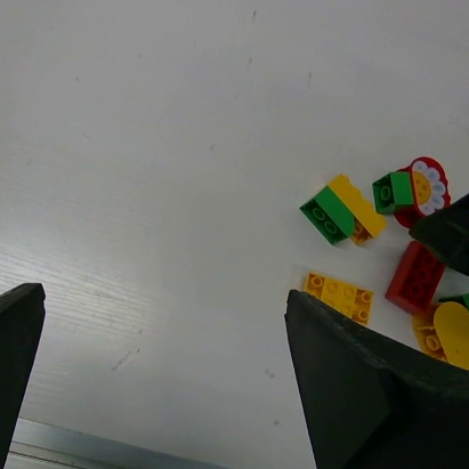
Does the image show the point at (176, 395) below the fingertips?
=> Yes.
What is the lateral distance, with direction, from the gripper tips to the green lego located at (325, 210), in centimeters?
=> About 13.2 centimeters to the right, I think.
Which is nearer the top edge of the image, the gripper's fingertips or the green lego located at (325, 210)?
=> The green lego located at (325, 210) is closer to the top edge than the gripper's fingertips.
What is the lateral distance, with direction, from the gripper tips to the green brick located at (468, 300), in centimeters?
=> About 26.3 centimeters to the right, I think.
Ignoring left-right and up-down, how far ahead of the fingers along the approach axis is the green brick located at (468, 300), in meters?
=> Approx. 0.137 meters.
